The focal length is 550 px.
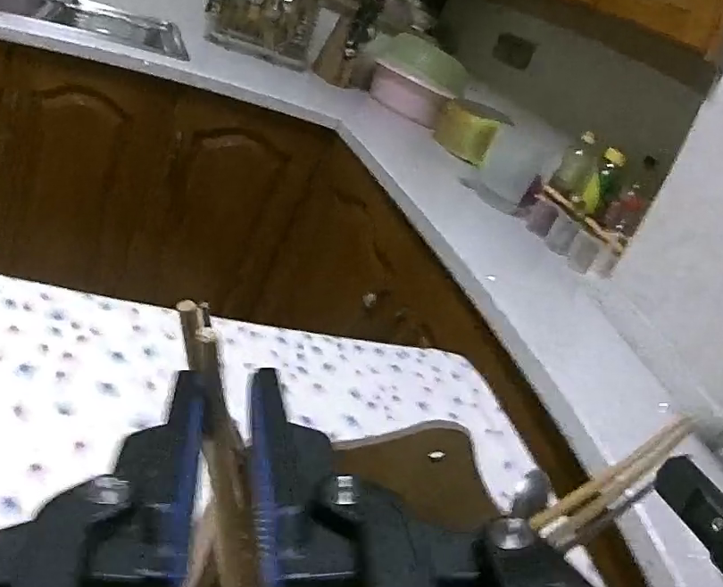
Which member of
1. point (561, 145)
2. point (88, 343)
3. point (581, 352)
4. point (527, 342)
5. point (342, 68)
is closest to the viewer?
point (88, 343)

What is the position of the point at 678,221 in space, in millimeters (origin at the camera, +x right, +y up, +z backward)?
(541, 101, -807)

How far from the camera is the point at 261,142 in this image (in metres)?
1.157

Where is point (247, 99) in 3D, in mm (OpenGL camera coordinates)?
(-228, 406, -1085)

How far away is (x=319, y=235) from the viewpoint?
118.9 centimetres

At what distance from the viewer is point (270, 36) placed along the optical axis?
136.1 centimetres

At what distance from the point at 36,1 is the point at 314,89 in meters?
0.776

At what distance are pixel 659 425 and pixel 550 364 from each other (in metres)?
0.207

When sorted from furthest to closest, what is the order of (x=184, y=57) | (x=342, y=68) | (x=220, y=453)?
(x=342, y=68)
(x=184, y=57)
(x=220, y=453)

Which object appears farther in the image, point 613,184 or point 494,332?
point 613,184

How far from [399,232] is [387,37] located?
3.104ft

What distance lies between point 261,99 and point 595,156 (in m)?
0.760

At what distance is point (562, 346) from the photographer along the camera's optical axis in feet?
2.296

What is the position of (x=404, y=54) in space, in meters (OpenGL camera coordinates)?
(0.156, 0.699, -1.540)

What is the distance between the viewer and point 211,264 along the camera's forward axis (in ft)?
4.272

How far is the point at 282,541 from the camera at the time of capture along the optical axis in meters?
0.071

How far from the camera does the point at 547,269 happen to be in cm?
95.0

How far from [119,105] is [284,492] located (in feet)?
3.610

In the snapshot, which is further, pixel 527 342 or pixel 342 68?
pixel 342 68

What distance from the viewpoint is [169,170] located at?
1.115 metres

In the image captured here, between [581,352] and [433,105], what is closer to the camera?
[581,352]

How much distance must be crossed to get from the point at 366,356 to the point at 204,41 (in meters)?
1.140

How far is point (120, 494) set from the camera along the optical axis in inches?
2.79
